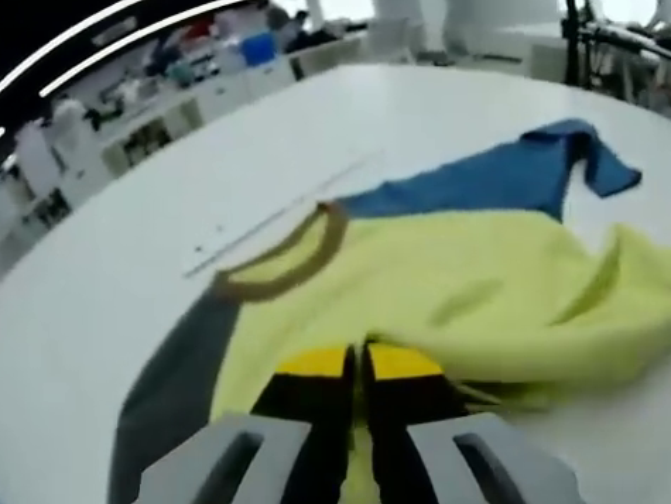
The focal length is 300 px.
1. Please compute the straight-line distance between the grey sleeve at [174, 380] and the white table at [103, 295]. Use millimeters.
around 198 millimetres
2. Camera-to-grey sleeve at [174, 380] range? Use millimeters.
around 182 millimetres
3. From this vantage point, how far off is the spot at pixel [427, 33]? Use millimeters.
around 2942 millimetres
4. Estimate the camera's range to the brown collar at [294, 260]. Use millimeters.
around 244 millimetres
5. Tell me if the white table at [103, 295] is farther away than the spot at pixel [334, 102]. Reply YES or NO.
NO
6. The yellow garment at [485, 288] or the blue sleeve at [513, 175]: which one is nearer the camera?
the yellow garment
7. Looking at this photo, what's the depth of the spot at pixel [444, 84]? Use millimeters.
around 532 millimetres
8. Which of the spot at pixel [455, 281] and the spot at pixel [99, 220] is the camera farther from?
the spot at pixel [99, 220]
